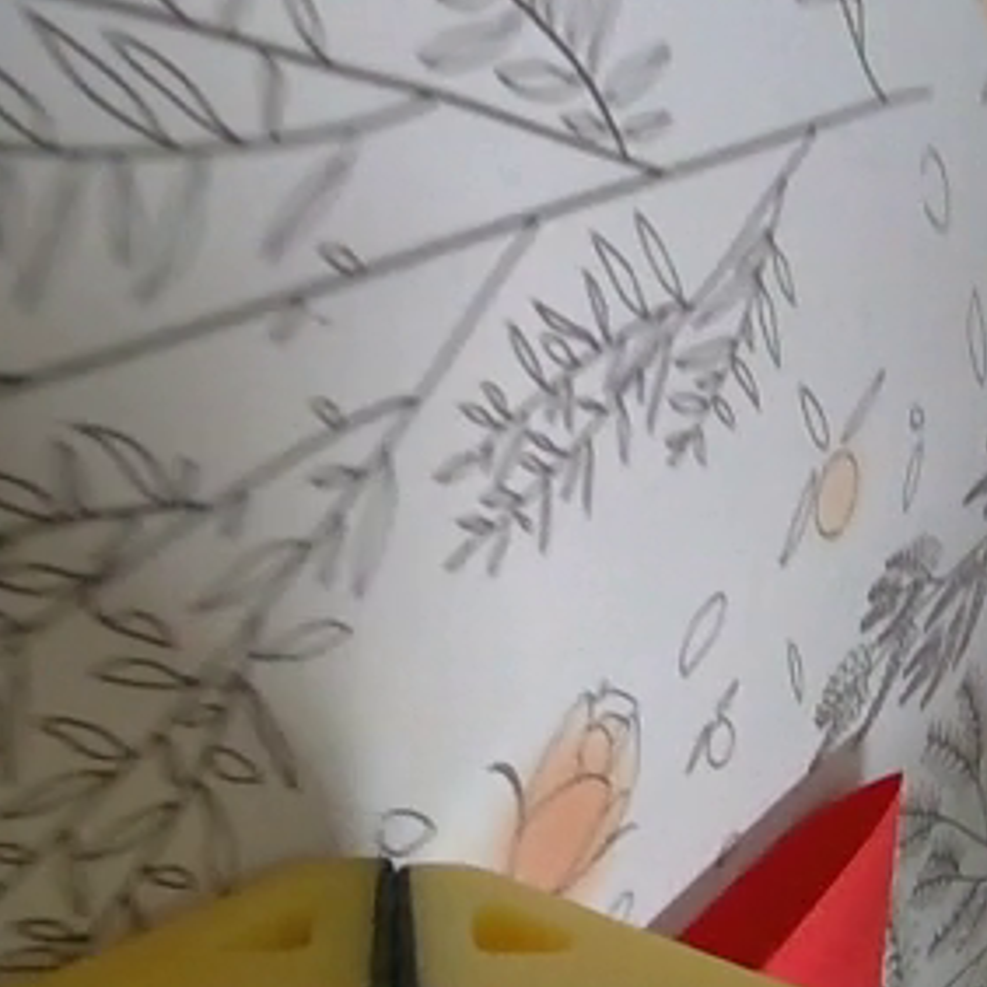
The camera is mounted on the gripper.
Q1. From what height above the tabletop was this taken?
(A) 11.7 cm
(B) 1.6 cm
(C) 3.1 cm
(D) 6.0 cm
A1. D

